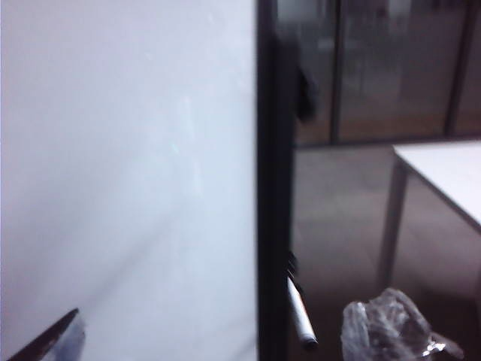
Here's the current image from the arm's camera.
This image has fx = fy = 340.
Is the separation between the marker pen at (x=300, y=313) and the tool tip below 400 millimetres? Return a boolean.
True

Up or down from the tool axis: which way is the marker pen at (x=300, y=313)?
Down

